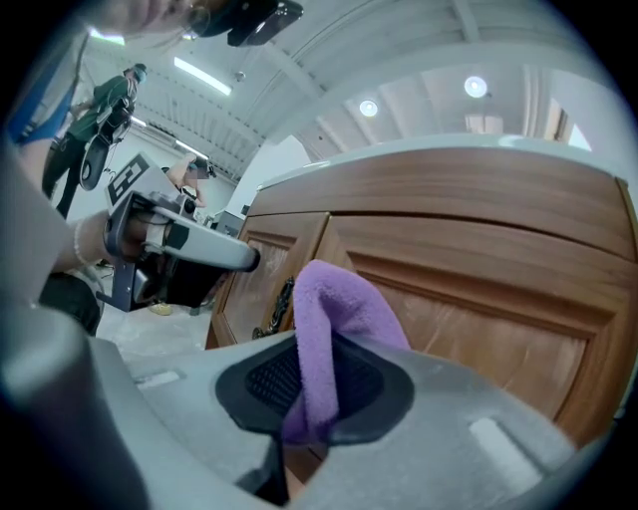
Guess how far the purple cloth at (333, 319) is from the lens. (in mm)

89 mm

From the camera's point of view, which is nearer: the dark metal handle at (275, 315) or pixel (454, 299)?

pixel (454, 299)

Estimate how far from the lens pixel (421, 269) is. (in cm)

8.5 cm

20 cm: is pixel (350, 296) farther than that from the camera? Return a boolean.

false

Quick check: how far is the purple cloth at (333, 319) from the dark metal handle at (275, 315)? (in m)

0.091 m

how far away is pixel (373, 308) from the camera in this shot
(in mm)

93 mm

